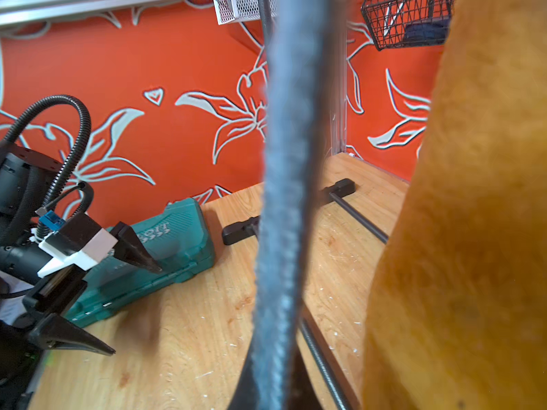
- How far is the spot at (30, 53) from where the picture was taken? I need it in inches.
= 16.3
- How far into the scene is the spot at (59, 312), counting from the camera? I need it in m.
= 0.261
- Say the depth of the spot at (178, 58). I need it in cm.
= 50.3
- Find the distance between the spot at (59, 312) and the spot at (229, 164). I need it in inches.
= 18.4
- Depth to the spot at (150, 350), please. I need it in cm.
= 31.9
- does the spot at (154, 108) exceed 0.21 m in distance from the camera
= Yes
